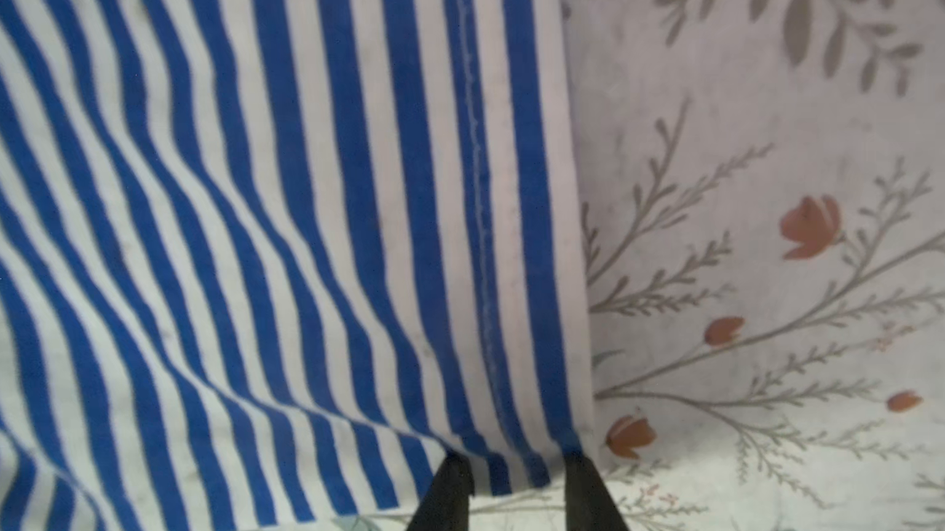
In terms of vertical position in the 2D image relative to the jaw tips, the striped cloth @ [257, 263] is further up.
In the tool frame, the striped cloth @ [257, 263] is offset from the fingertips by 1.9 inches left, 1.9 inches up and 0.3 inches forward.
